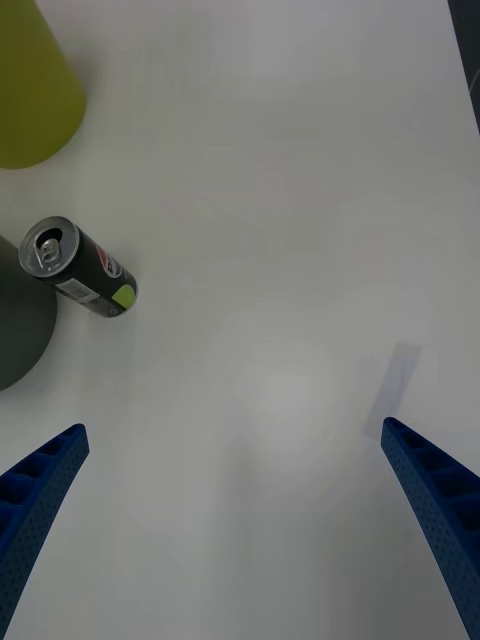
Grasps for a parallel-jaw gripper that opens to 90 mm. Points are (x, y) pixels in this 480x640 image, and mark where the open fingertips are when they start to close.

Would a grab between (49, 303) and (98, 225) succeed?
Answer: Yes

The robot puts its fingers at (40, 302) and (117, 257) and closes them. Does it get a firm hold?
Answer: Yes

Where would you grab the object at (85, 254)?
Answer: [[44, 298], [98, 227]]

